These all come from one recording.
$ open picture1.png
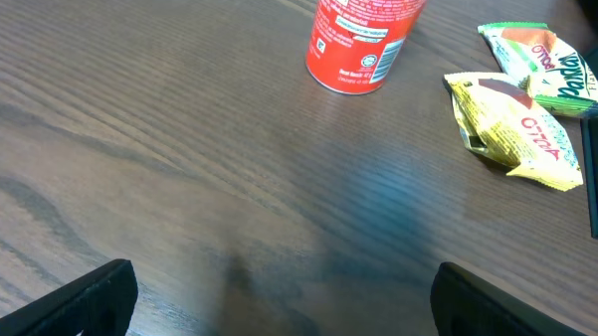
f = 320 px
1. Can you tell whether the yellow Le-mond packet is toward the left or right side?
Right.
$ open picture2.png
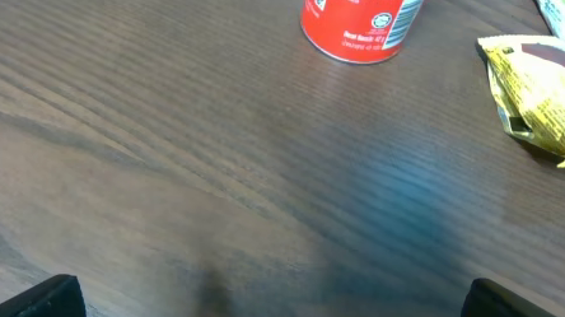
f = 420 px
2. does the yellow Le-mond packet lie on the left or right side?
Right.
